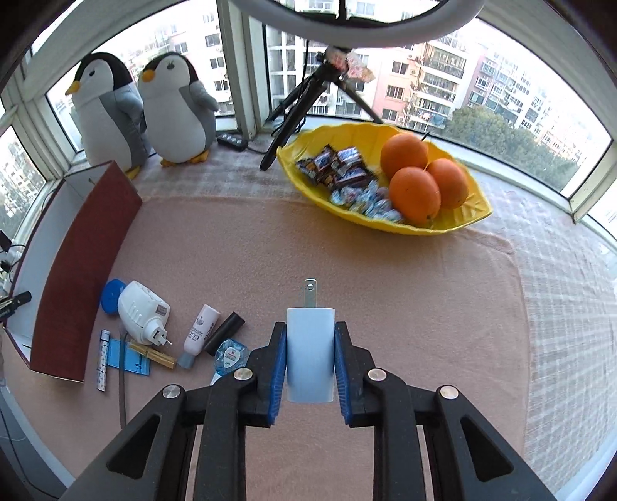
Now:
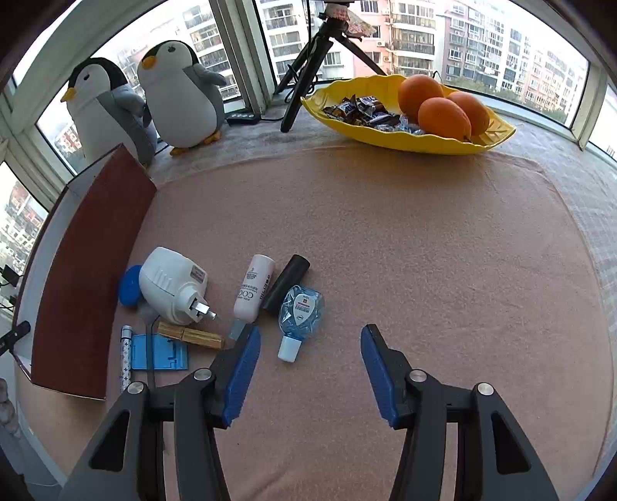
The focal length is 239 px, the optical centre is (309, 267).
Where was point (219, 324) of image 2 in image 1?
[174, 350]
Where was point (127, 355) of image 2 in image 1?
[104, 354]
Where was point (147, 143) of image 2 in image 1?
[141, 148]
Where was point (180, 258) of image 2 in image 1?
[149, 297]
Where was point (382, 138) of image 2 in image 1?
[335, 212]
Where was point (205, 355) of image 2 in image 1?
[162, 368]
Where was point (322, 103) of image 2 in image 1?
[299, 154]
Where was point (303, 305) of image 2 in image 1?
[231, 355]
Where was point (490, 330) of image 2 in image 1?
hidden
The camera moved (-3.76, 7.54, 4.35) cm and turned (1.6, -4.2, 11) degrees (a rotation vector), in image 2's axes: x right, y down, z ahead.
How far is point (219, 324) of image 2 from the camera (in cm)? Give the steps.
In image 1: (174, 350)
Lens distortion: too large to triangulate
Depth by eye ~ 19.1 cm
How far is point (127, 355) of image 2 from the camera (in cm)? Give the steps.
In image 1: (104, 354)
Lens distortion: too large to triangulate
Depth by eye ~ 17.4 cm
